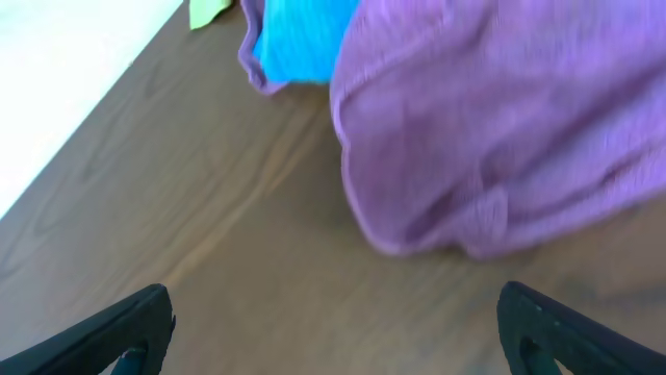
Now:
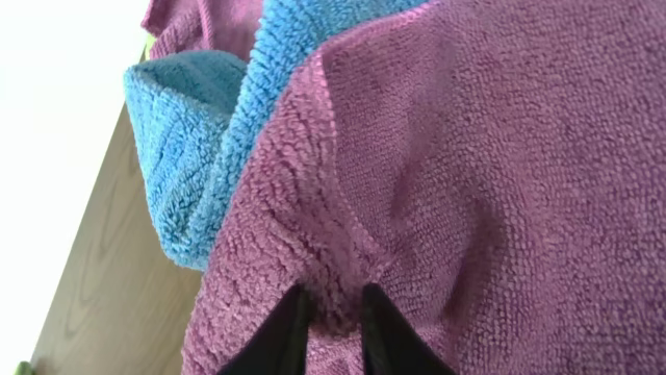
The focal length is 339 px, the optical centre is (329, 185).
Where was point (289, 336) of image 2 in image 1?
on the gripper
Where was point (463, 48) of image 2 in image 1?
out of view
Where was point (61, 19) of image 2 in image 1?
out of view
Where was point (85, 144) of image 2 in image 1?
[90, 75]
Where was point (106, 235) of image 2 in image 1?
[96, 156]
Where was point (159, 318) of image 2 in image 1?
[175, 196]
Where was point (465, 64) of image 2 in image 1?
out of view
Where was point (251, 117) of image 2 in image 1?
out of view
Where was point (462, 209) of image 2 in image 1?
out of view
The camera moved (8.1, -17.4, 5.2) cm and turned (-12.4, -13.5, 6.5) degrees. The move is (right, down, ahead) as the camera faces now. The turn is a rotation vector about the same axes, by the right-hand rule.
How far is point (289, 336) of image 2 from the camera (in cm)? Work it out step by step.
Same point in image 1: it moves with the camera, so can't triangulate
Depth by eye ~ 6.5 cm
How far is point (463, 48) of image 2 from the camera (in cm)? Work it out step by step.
Same point in image 1: out of view, so can't triangulate
Depth by eye ~ 10.1 cm
